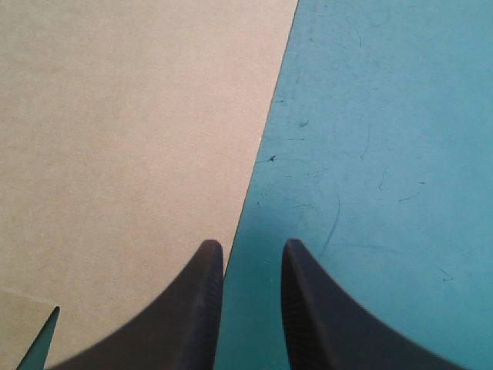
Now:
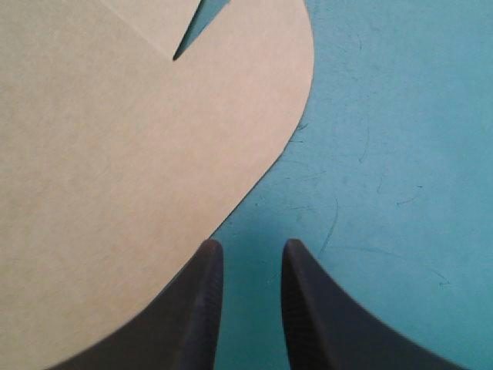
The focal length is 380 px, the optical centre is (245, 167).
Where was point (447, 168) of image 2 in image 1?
[448, 164]
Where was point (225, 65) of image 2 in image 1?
[224, 64]
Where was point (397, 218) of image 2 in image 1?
[399, 215]
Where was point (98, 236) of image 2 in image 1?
[100, 237]
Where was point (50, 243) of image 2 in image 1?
[51, 245]
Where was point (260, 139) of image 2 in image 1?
[261, 137]
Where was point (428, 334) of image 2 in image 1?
[432, 330]
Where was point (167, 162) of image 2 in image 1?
[168, 162]
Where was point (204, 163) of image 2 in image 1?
[205, 163]
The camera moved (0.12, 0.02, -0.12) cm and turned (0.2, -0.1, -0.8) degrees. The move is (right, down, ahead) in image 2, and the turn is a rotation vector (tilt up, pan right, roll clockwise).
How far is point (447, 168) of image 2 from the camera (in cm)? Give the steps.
In image 1: (448, 164)
Lens distortion: small
With the camera's turn undone = (448, 164) rotated by (-0.2, 0.1, 0.8) degrees = (449, 168)
Disparity in x = 449 - 447 = 2 px, too small to triangulate
Depth by eye ~ 26.8 cm
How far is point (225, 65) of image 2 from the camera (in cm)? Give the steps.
In image 1: (224, 64)
Lens distortion: small
With the camera's turn undone = (224, 64) rotated by (-0.2, 0.1, 0.8) degrees = (226, 65)
Disparity in x = 226 - 225 = 1 px, too small to triangulate
Depth by eye ~ 27.7 cm
